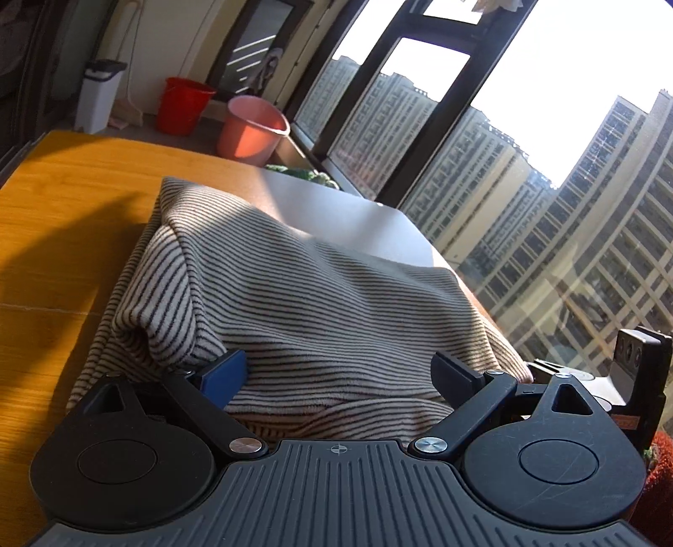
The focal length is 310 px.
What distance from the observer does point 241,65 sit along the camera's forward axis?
1.783m

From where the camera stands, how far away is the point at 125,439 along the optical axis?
5.5cm

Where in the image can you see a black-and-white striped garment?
[311,295]

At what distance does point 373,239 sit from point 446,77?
1.211 meters

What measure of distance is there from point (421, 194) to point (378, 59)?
901 millimetres

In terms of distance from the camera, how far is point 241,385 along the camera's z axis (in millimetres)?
119

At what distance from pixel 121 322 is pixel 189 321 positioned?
2.8cm

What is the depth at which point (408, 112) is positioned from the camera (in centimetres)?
132.7

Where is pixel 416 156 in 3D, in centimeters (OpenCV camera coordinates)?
(32.2, -49.7, 117.9)

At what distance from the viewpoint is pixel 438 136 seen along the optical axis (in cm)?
112.2

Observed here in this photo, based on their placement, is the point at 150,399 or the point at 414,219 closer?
the point at 150,399

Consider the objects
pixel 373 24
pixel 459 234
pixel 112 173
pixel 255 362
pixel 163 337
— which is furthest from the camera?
pixel 373 24

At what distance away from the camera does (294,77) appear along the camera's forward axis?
1975 mm

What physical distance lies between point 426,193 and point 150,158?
1.124 meters

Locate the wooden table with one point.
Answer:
(63, 219)

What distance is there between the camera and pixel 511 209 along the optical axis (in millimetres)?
955

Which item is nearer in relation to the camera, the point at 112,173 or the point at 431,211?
the point at 112,173

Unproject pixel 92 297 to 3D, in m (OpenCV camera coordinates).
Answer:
(-0.147, 0.011, 0.146)

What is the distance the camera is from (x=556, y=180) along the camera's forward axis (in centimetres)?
81.9
